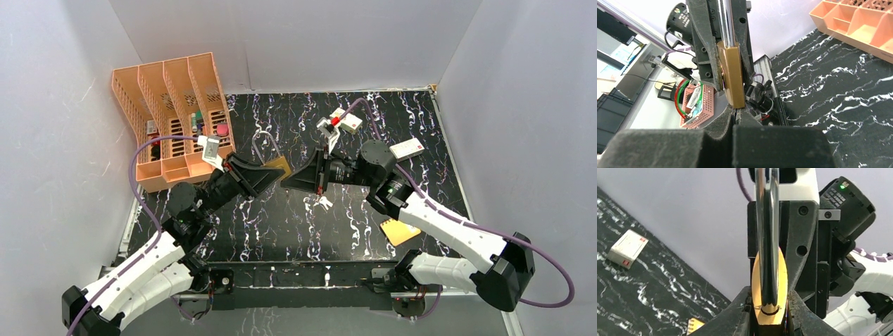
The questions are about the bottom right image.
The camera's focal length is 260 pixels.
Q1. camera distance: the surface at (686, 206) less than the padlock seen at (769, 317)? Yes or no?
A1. No

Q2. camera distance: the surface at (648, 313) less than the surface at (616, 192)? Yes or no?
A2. Yes

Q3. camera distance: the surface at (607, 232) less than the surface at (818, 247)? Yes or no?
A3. No

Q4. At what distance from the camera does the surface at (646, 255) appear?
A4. About 733 mm

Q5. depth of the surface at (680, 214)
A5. About 832 mm

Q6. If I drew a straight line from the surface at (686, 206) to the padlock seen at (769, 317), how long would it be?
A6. About 761 mm

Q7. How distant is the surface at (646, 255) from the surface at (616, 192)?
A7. About 277 mm

